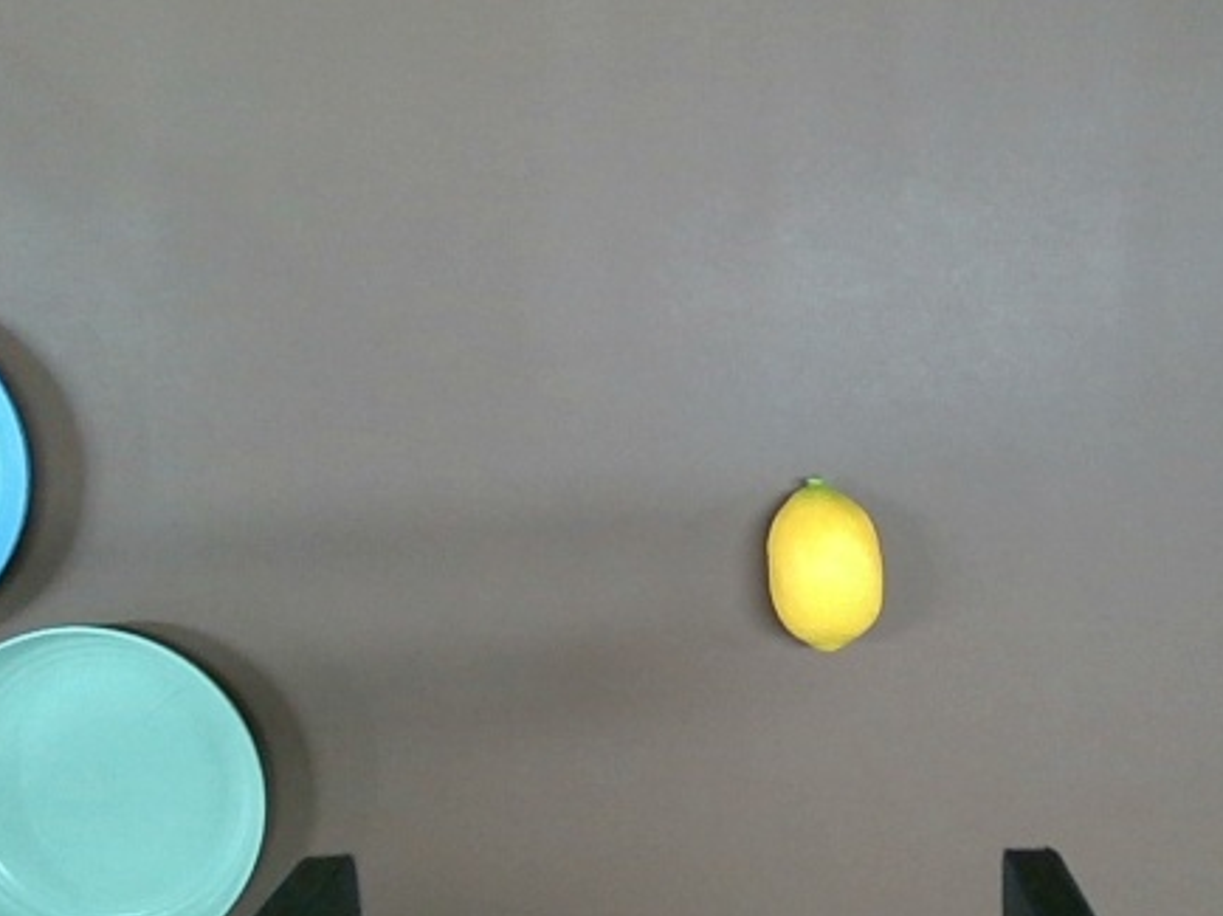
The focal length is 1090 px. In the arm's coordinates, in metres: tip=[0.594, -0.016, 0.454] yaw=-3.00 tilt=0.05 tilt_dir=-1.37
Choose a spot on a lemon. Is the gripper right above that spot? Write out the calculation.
Lemon: pixel (821, 534)
Where the gripper would land: (732, 524)
Error right in the picture ≈ 0.047 m
Error up in the picture ≈ -0.001 m
Picture right, in the arm's axes = (cos(yaw), sin(yaw)) = (cos(-3.00), sin(-3.00)) = (-0.990, -0.141)
Picture up, in the arm's axes = (-sin(yaw), cos(yaw)) = (0.141, -0.990)
Move = error right × picture right + error up × picture up = 0.047 × (-0.990, -0.141) + (-0.001) × (0.141, -0.990) = (-0.047, -0.006) m
Goal = tip + move = (0.594, -0.016) + (-0.047, -0.006) = (0.547, -0.022) m
Distance to move = √((-0.047)² + (-0.006)²) = 0.047 m
Lined up (within 0.02 m)? 0.047 ≥ 0.02, so no
